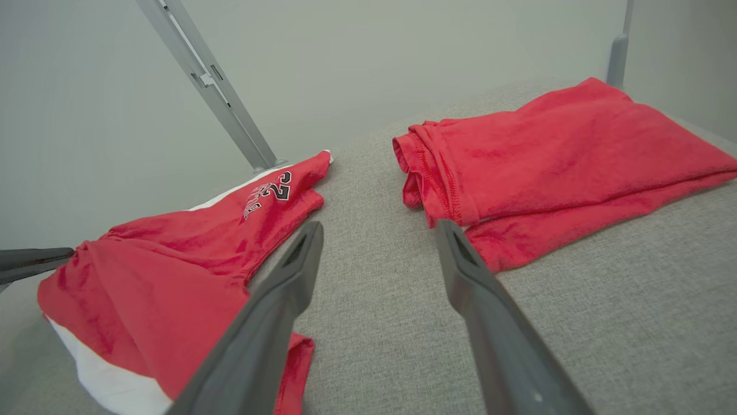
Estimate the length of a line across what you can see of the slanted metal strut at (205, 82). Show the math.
True size ~ 7.8 cm
Edge pixels: (196, 89), (223, 71)
Apparent size = sqrt((223 - 196)**2 + (89 - 71)**2) = 32 px
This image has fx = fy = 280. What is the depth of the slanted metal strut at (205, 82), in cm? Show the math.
Distance from the camera = focal length * true size / apparent size = 280 * 7.8 / 32 = 68.2 cm
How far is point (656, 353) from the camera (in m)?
0.13
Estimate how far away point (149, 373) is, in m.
0.19
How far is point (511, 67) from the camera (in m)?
0.70
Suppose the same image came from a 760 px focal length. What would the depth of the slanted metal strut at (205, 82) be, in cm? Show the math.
Distance from the camera = focal length * true size / apparent size = 760 * 7.8 / 32 = 185.2 cm
